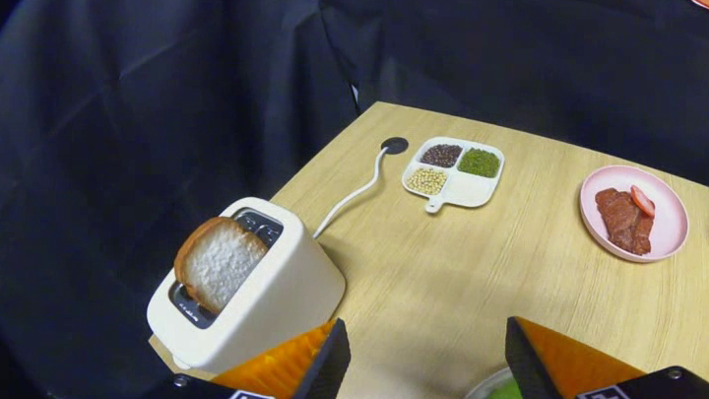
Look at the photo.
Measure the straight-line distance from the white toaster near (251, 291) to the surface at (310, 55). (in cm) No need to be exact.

79

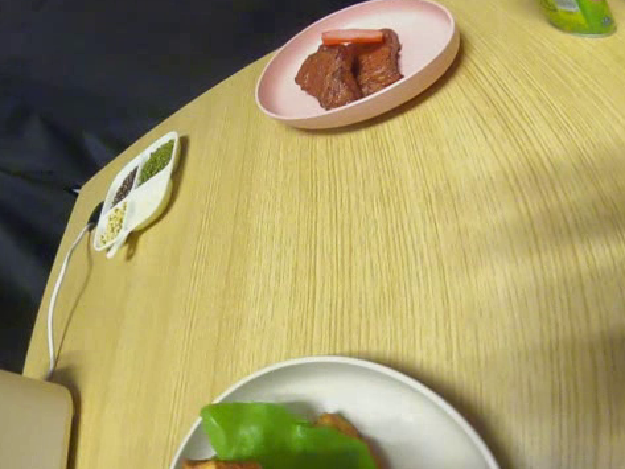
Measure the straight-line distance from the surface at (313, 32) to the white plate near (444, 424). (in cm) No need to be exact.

43

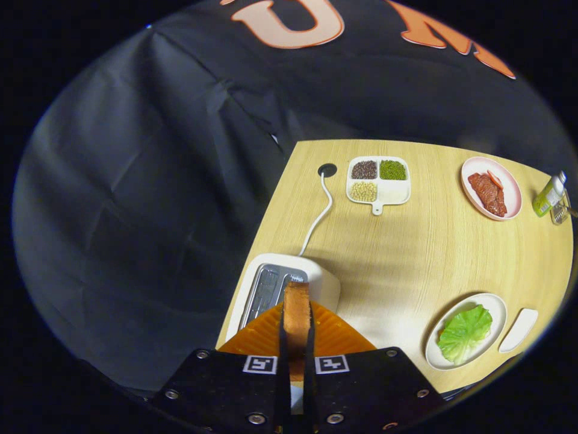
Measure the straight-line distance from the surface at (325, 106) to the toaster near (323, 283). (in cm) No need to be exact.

68

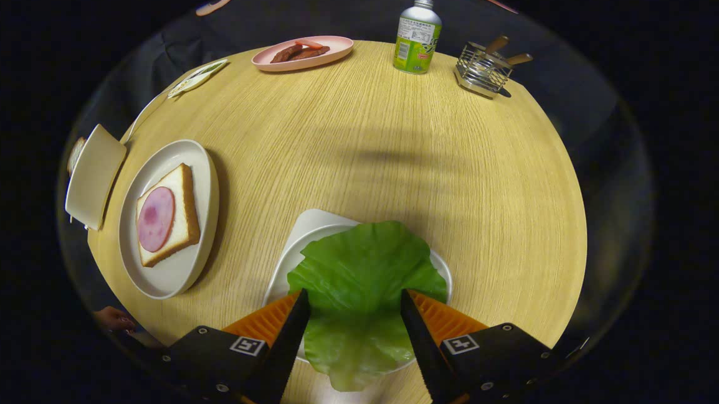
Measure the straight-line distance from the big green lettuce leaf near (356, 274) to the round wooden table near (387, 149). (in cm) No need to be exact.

14

